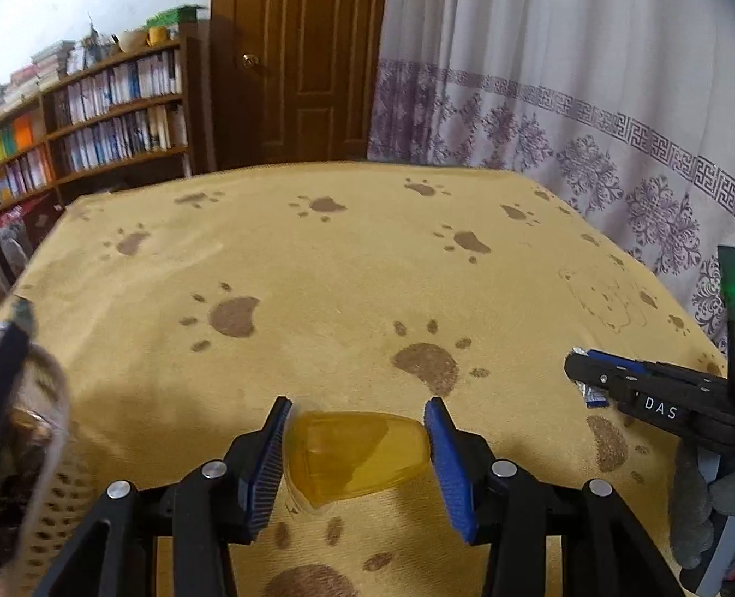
Checking: how far is the spot at (329, 391) from my camera right now?
Answer: 195 millimeters
What distance is the spot at (493, 183) from the camera at?
Answer: 515 millimeters
Is the spot at (304, 258) nearer than 210 millimeters to the camera or not? (Y/N)
Answer: N
Any idea how far the spot at (566, 394) is from the spot at (90, 293)?
Answer: 399 millimeters
Give the depth of the spot at (566, 394) relative to the camera.
Answer: 205 millimeters
In this picture, how far from the camera is the spot at (90, 293)?
Answer: 225 millimeters
Under 220 millimeters from the camera, the spot at (387, 430)? (Y/N)
Answer: Y
From this vantage point, how far off is the spot at (332, 76)?
Answer: 1382 millimeters
